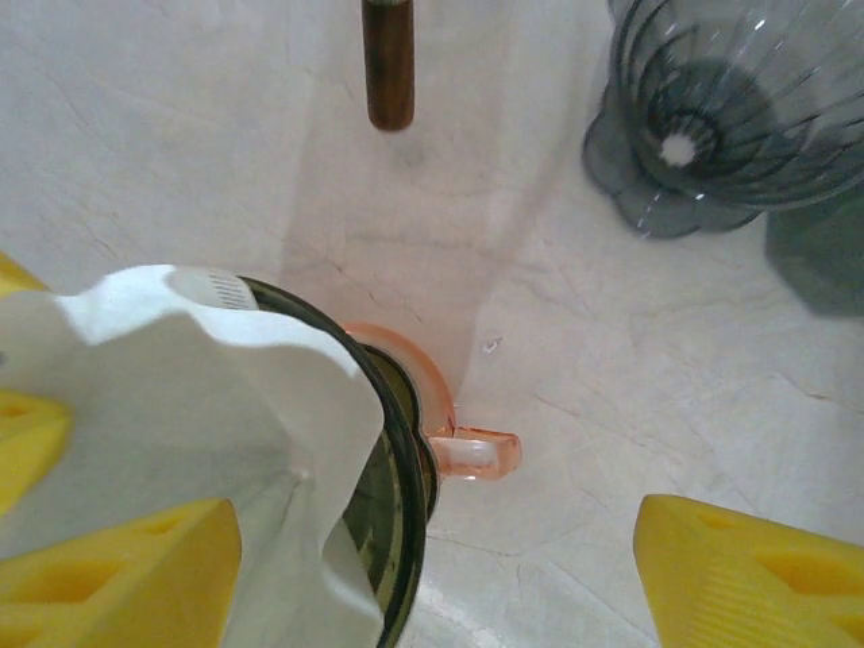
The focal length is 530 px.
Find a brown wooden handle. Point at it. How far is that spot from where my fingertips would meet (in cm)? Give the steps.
Where the fingertips would meet: at (434, 525), depth: about 9.3 cm
Brown wooden handle: at (389, 61), depth: about 21.9 cm
Ahead = object depth - fingertip depth = 21.9 - 9.3 = 12.6 cm
Right of the fingertips: about -1.6 cm
Down from the fingertips: about -14.5 cm
Total distance = sqrt(ahead^2 + right^2 + down^2) = sqrt(12.6^2 + (-1.6)^2 + (-14.5)^2) = 19.3 cm
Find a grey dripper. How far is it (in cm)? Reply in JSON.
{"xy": [702, 115], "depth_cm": 25.4}
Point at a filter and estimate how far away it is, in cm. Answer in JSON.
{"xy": [176, 392], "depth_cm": 12.5}
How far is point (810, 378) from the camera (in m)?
0.26
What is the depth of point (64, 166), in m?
0.30
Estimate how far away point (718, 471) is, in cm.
25.7
